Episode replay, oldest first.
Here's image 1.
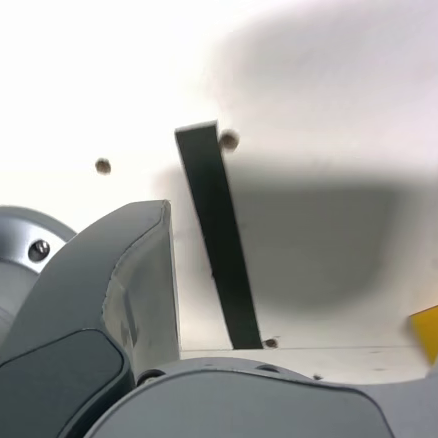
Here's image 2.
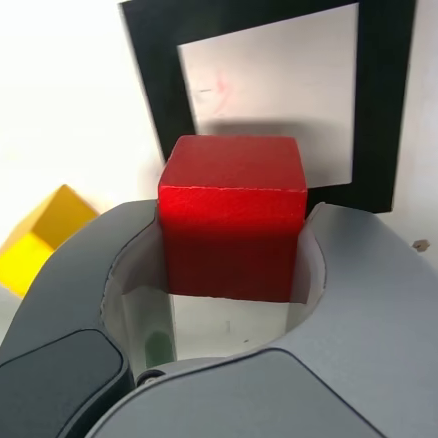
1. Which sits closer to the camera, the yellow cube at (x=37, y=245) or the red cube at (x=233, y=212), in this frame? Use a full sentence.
Out of the yellow cube at (x=37, y=245) and the red cube at (x=233, y=212), closest to the camera is the red cube.
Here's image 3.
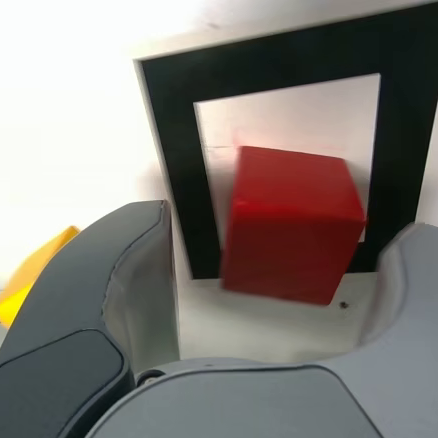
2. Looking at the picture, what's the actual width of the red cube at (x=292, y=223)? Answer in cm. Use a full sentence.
To grasp the red cube at (x=292, y=223), the gripper must open about 4 centimeters.
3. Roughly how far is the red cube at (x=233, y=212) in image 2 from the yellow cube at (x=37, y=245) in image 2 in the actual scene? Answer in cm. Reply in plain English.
Straight-line distance, the red cube at (x=233, y=212) in image 2 to the yellow cube at (x=37, y=245) in image 2: 9 centimeters.
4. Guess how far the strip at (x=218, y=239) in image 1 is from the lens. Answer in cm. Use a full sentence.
The camera sees the strip at (x=218, y=239) in image 1 at a depth of 21 centimeters.
